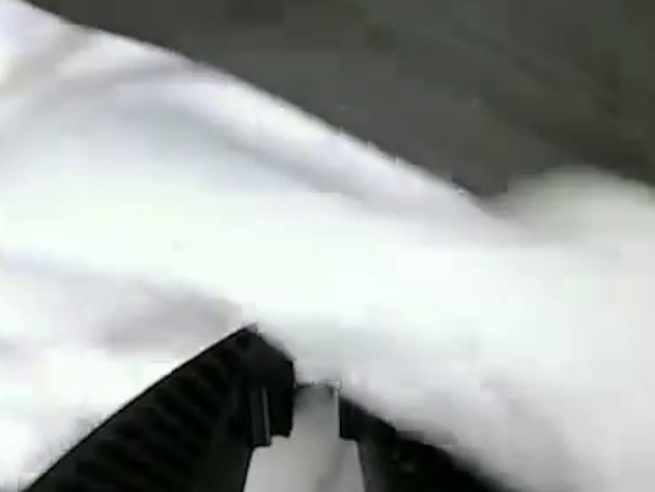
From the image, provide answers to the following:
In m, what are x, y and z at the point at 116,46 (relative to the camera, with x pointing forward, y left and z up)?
(0.132, 0.035, 0.034)

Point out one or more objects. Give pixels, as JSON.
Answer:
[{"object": "white shirt", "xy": [130, 238]}]

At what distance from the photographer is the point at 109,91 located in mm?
129

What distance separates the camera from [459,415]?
11.0 cm

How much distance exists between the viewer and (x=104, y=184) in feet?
0.403

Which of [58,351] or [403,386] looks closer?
[403,386]

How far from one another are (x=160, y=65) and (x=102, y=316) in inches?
1.68

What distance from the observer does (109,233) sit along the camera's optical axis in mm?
123

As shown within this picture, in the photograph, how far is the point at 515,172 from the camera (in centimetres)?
13.5

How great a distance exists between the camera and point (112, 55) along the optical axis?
13.2cm

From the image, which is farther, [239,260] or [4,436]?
[4,436]

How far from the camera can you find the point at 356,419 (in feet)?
0.369

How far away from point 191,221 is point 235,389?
26 millimetres

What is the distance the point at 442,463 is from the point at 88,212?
0.064 m

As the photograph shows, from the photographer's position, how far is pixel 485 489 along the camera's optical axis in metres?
0.096

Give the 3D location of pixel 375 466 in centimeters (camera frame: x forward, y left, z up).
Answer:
(10.2, -0.6, -2.8)
